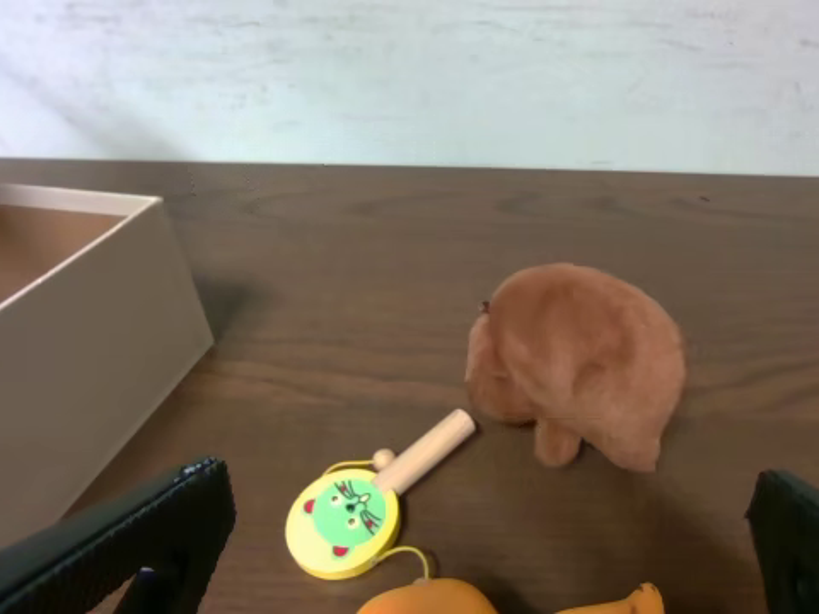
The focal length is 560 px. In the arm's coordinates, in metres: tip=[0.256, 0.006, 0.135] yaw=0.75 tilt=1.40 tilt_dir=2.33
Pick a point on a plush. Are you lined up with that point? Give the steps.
Plush: pixel (577, 357)
Spot straight below the gripper: below the picture
Error right in the picture ≈ 0.035 m
Error up in the picture ≈ 0.131 m
Picture right, in the arm's axes = (cos(yaw), sin(yaw)) = (cos(0.75), sin(0.75)) = (0.732, 0.682)
Picture up, in the arm's axes = (-sin(yaw), cos(yaw)) = (-0.682, 0.732)
Move = error right * picture right + error up * picture up = 0.035 * (0.732, 0.682) + 0.131 * (-0.682, 0.732) = (-0.064, 0.120) m
Target = tip + move = (0.256, 0.006) + (-0.064, 0.120) = (0.192, 0.126) m
Distance to move = sqrt((-0.064)^2 + 0.120^2) = 0.136 m
Lined up (within 0.02 m)? 0.136 >= 0.02, so no
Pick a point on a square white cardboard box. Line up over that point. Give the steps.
Square white cardboard box: pixel (75, 348)
Spot straight below the gripper: below the picture
Error right in the picture ≈ -0.192 m
Error up in the picture ≈ 0.134 m
Picture right, in the arm's axes = (cos(yaw), sin(yaw)) = (cos(0.75), sin(0.75)) = (0.732, 0.682)
Picture up, in the arm's axes = (-sin(yaw), cos(yaw)) = (-0.682, 0.732)
Move = error right * picture right + error up * picture up = -0.192 * (0.732, 0.682) + 0.134 * (-0.682, 0.732) = (-0.232, -0.033) m
Target = tip + move = (0.256, 0.006) + (-0.232, -0.033) = (0.024, -0.027) m
Distance to move = sqrt((-0.232)^2 + (-0.033)^2) = 0.234 m
Lined up before moving (within 0.02 m)? 0.234 >= 0.02, so no
